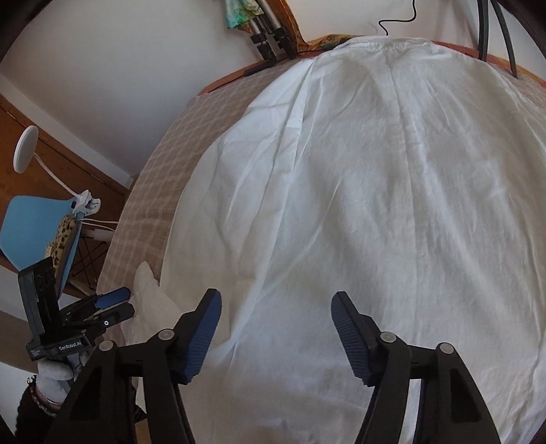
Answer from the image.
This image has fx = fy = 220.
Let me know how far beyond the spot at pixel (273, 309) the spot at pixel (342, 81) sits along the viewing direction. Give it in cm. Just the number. 7.8
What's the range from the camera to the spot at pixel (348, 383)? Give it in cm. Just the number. 9.3
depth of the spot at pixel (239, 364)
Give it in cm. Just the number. 12.5
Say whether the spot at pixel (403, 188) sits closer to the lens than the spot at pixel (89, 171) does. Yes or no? Yes
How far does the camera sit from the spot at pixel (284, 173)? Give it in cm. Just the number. 17.7
